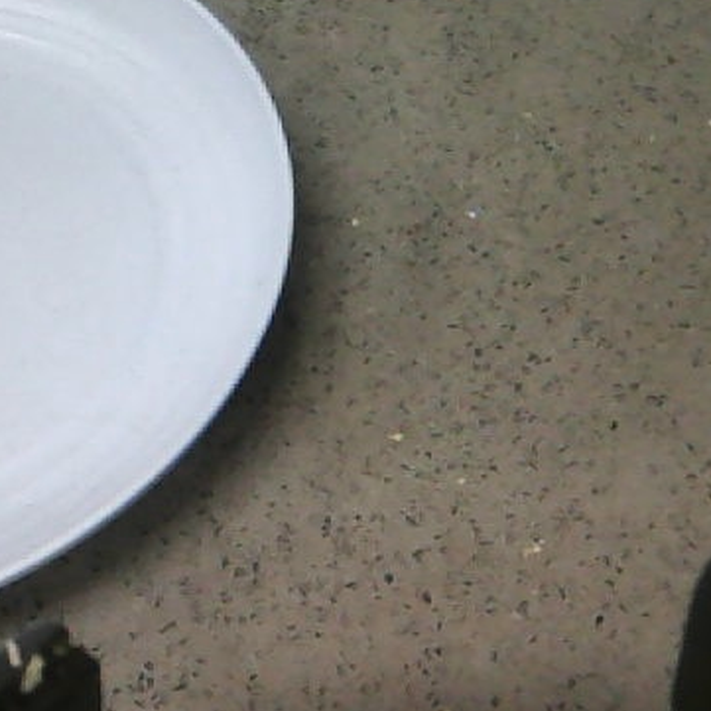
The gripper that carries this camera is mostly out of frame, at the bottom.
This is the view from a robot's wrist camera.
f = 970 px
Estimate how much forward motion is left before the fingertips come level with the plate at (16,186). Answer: Looks like 19 cm.
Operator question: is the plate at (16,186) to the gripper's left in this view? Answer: yep
